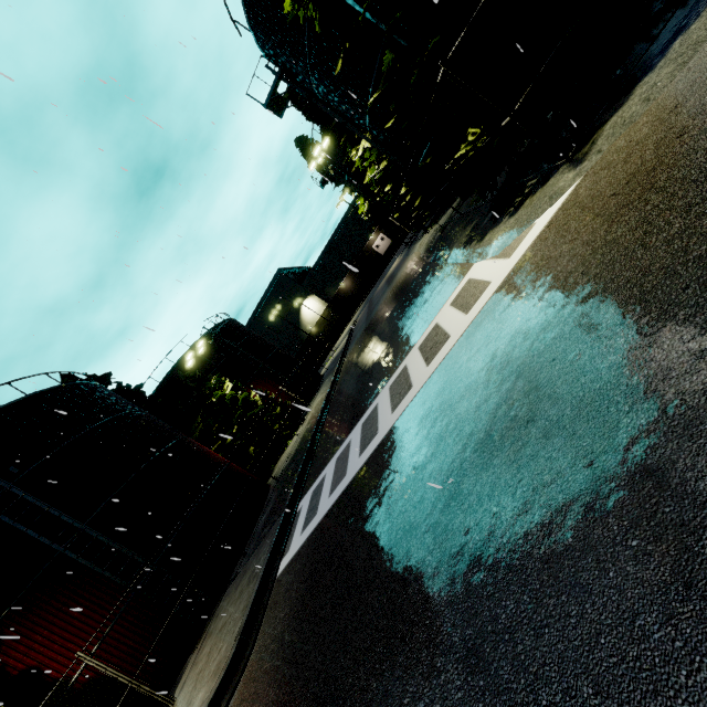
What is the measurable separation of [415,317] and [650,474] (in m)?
10.4

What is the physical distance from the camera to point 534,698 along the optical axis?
85.3 inches

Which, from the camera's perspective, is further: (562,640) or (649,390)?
(649,390)

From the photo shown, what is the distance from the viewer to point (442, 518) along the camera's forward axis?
4.10 metres

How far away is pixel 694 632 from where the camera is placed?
1713 mm

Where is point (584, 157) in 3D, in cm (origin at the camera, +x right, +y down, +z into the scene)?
(429, -364, 655)

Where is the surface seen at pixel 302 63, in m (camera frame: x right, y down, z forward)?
(-2.25, -12.71, 15.50)

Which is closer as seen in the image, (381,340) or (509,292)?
(509,292)

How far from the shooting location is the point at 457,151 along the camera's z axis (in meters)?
8.73

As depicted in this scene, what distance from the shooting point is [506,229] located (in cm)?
838

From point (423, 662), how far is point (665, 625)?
2088mm

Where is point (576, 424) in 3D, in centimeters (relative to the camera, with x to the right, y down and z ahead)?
(197, 63, 313)

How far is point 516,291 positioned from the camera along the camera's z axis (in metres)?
5.99

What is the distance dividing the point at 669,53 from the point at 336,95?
46.0 ft

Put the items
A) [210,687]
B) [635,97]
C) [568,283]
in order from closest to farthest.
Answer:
[568,283] → [635,97] → [210,687]

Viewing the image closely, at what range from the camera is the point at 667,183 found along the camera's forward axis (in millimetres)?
3967

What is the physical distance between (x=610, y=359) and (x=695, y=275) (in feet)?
2.95

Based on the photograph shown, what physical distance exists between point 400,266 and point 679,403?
3264 centimetres

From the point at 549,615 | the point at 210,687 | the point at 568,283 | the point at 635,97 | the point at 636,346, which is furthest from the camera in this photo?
the point at 210,687

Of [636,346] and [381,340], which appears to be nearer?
[636,346]

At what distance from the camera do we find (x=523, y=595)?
2.63 meters

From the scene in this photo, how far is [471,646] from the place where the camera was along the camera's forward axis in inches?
109

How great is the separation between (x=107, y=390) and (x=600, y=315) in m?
25.1
